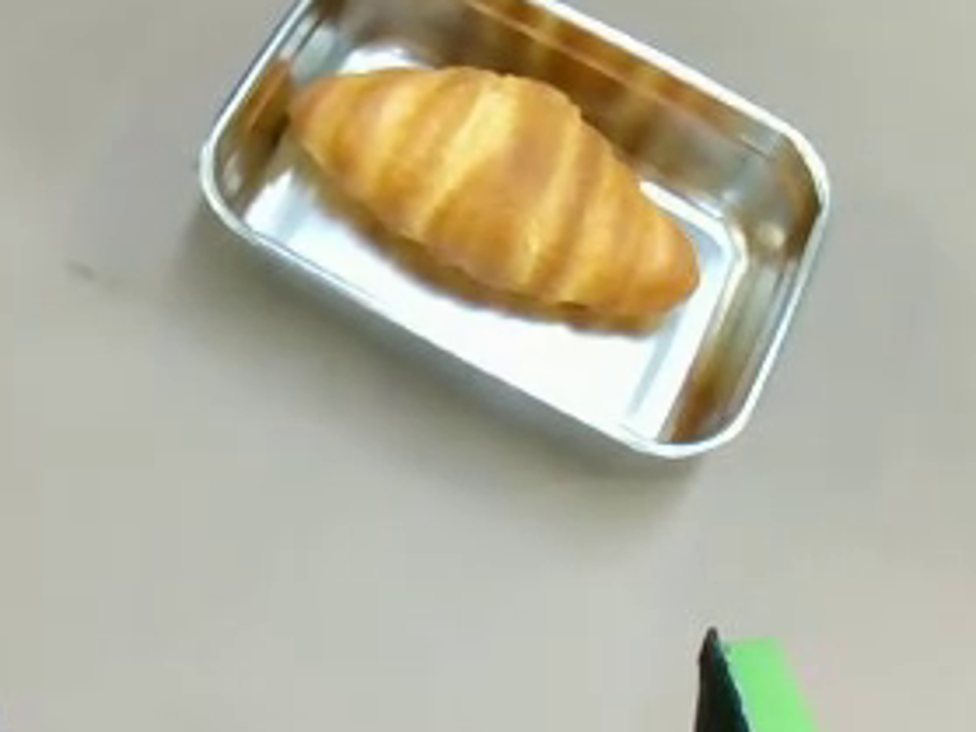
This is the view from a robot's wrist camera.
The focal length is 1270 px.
Suppose you stand behind the camera facing the same way. Which shoulder, left or right, is the metal tray at (666, 390) farther from?

left

If the robot turns its camera a little to the left, does the metal tray at (666, 390) move toward the middle of the view?

no

